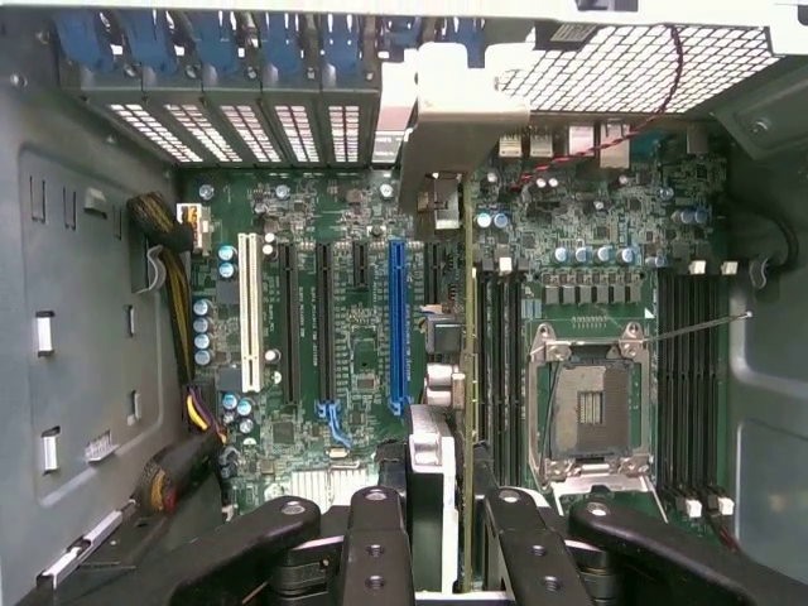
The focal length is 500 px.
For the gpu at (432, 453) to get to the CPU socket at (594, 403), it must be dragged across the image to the right.
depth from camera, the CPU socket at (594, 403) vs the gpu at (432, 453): farther
